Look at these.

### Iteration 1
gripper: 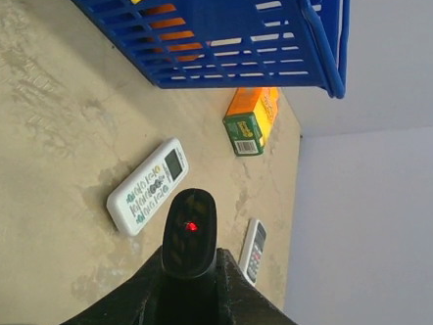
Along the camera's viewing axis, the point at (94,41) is 36.9 cm out.
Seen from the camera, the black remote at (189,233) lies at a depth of 10.6 cm.
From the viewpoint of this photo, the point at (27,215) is 29.0 cm away.
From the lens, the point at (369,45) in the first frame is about 71.6 cm away.

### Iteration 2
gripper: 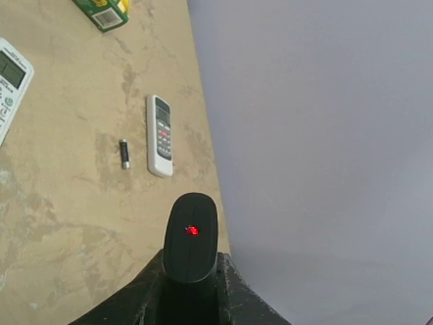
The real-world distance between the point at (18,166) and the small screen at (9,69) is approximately 9.3 cm.
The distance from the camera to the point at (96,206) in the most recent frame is 47.4 cm.
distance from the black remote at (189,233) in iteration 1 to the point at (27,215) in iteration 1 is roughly 23.2 cm
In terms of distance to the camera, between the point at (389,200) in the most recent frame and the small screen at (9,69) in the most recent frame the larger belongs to the point at (389,200) in the most recent frame.
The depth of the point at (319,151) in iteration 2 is 80.3 cm.
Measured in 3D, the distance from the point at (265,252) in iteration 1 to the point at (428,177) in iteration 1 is 42.3 cm.
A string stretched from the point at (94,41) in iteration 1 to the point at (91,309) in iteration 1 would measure 33.3 cm.
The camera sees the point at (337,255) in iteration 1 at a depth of 85.6 cm.
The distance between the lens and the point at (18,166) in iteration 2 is 38.2 cm.
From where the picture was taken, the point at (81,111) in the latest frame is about 48.7 cm away.
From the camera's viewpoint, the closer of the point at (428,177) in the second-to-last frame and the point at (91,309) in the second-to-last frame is the point at (91,309) in the second-to-last frame.
